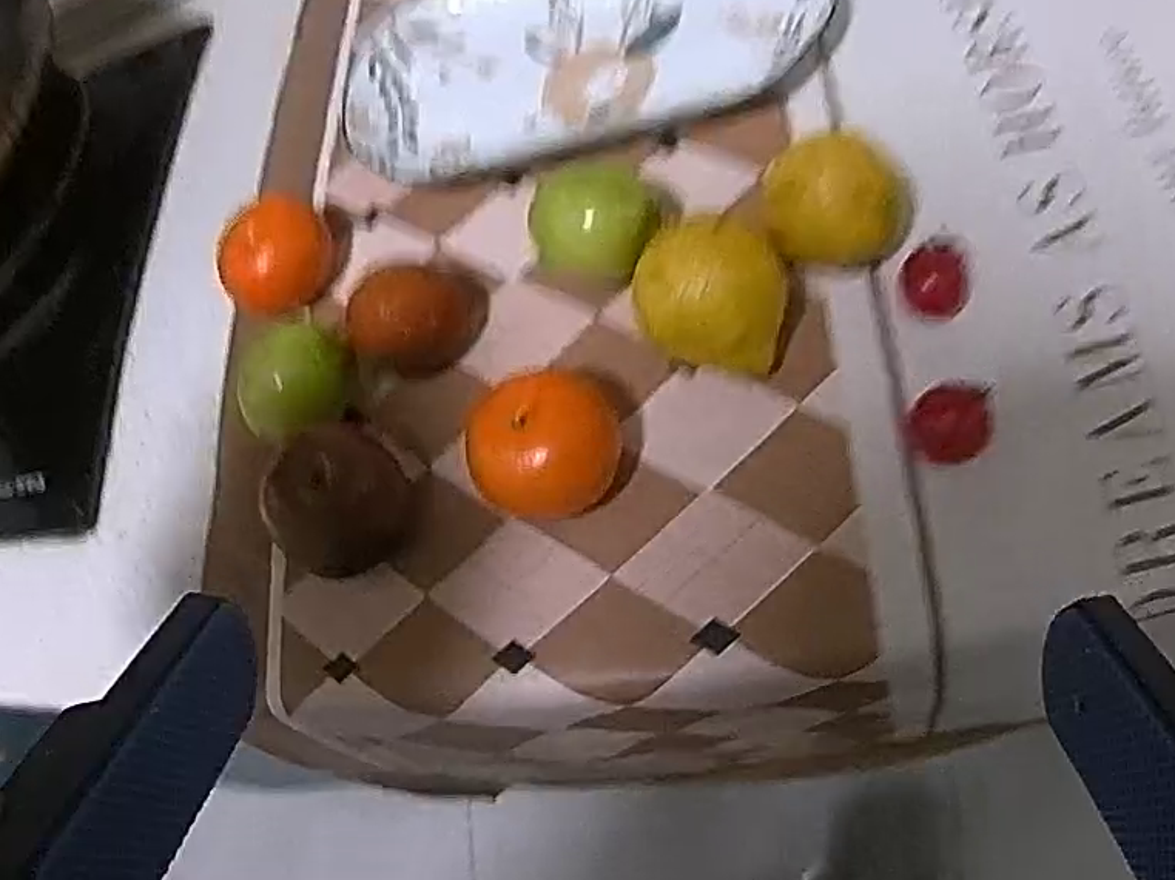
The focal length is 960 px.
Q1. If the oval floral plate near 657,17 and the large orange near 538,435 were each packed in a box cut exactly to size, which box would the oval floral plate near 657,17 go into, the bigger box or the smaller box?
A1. the bigger box

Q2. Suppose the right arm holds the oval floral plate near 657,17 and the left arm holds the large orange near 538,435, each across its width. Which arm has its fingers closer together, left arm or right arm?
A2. left arm

